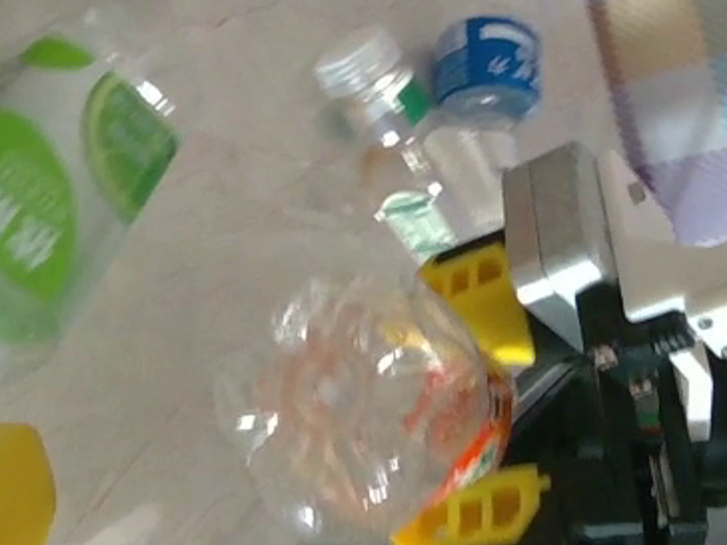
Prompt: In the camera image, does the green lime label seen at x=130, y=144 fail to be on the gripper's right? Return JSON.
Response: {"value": "yes"}

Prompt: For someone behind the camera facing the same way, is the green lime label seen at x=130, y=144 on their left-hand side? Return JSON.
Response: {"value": "yes"}

